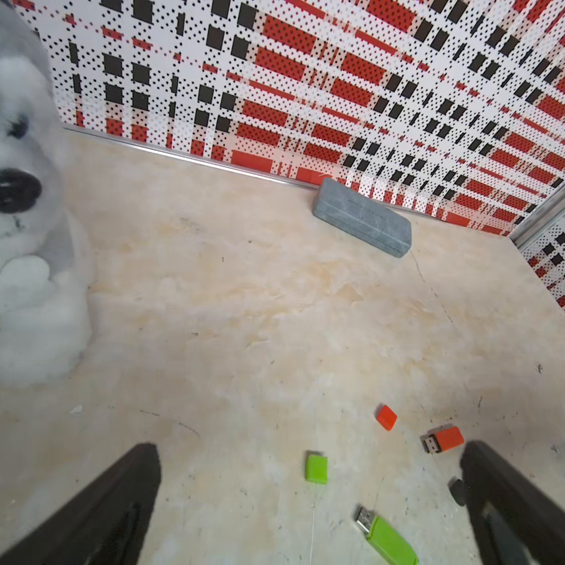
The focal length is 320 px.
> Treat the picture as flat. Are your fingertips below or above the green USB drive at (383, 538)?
above
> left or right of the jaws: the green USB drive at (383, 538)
right
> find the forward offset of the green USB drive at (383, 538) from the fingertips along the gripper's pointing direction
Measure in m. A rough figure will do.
0.08 metres
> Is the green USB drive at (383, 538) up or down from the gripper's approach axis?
down
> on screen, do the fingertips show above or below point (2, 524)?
above
